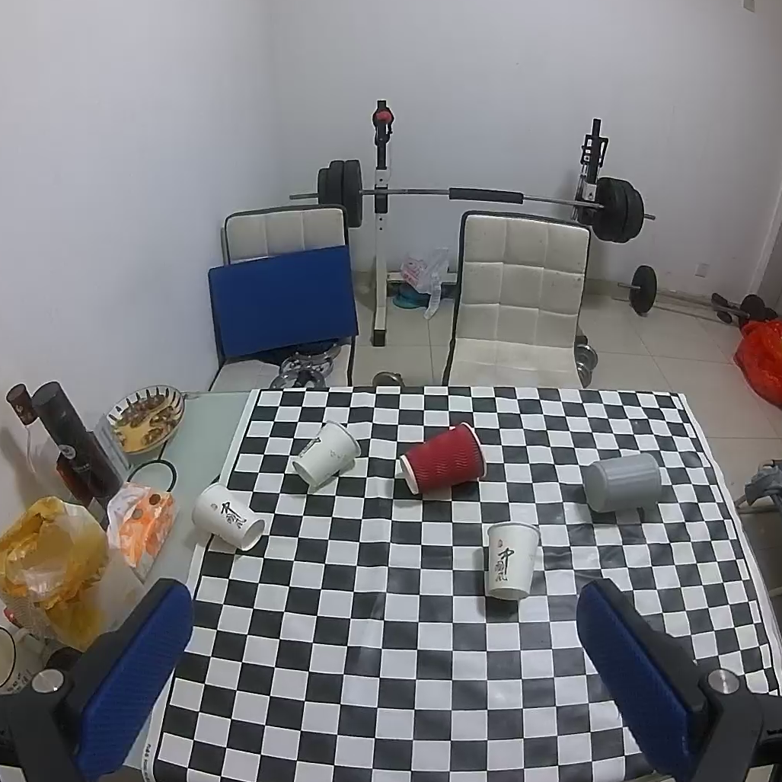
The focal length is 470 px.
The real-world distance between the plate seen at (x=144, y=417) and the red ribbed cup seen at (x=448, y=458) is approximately 59.4 centimeters.
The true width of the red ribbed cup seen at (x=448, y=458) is 7.6 centimeters.
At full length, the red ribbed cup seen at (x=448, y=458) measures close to 12.3 centimeters.
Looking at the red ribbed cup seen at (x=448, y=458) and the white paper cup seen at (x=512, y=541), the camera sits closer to the white paper cup.
